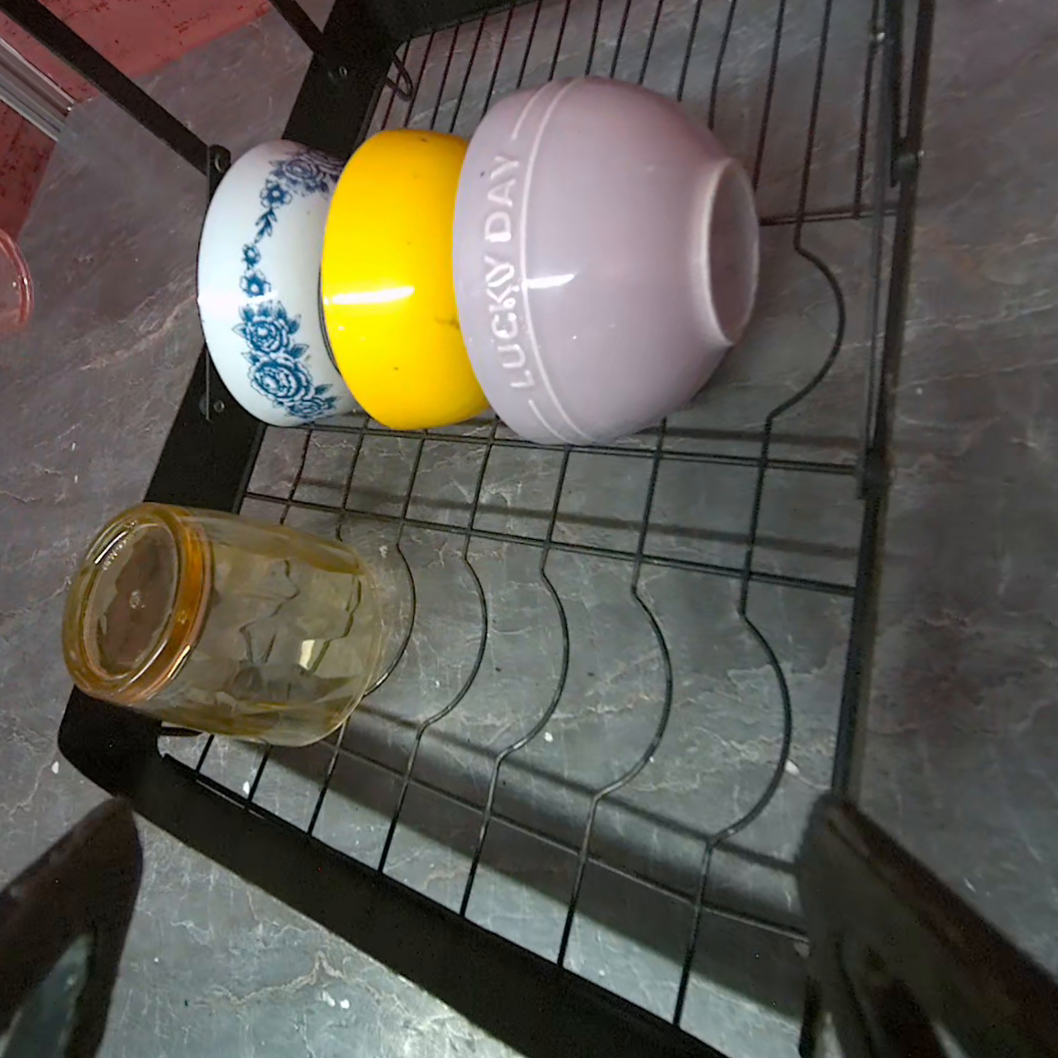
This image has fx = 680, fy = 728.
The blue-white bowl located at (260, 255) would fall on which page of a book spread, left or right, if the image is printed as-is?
left
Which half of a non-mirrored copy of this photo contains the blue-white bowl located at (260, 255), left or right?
left
